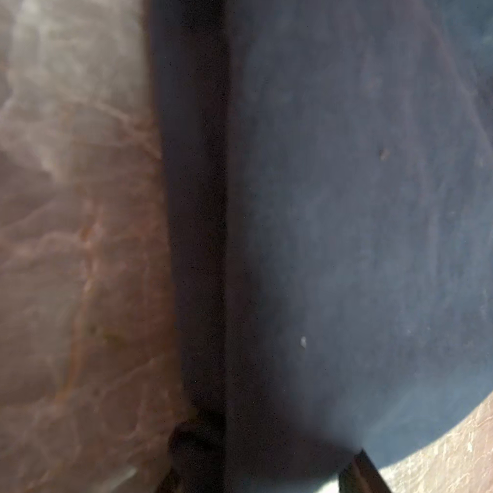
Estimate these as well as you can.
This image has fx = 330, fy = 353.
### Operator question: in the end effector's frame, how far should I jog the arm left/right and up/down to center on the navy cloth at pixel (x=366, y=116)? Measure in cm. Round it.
Right: 2 centimeters / up: 8 centimeters

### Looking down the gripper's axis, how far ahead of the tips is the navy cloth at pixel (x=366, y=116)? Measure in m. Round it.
0.02 meters

